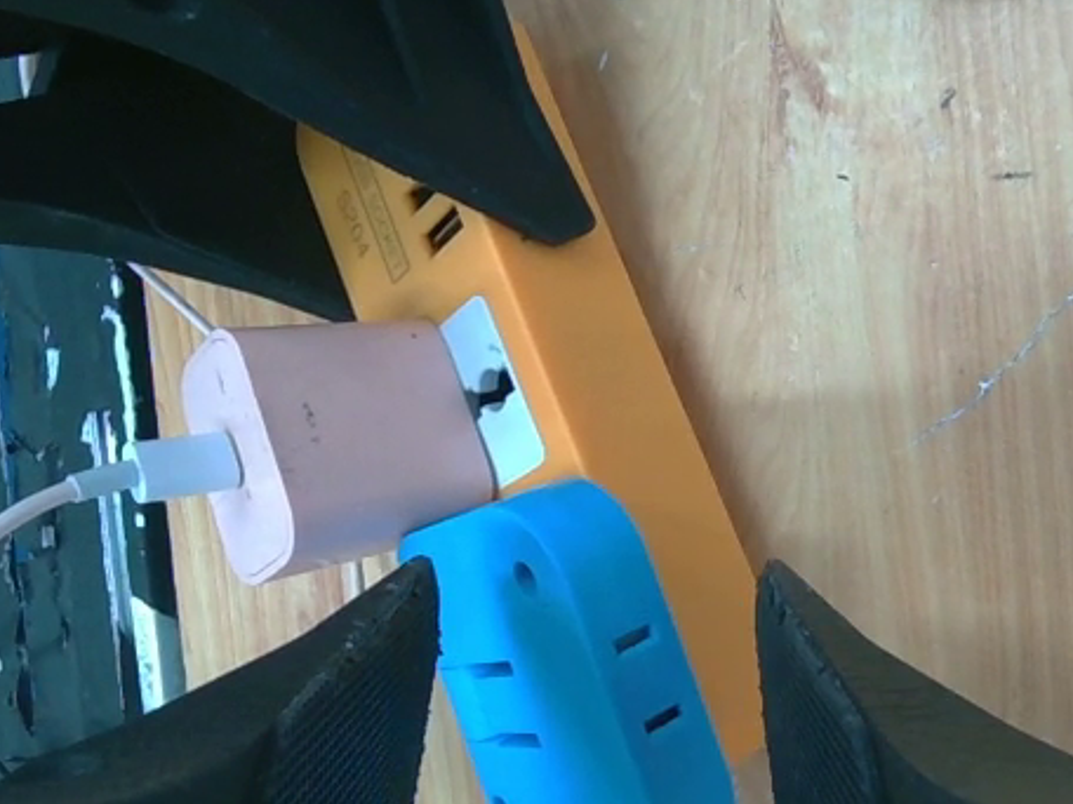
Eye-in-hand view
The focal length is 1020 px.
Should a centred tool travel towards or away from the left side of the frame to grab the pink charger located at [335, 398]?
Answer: towards
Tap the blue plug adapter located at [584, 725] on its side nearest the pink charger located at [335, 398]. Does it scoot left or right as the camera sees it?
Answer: right
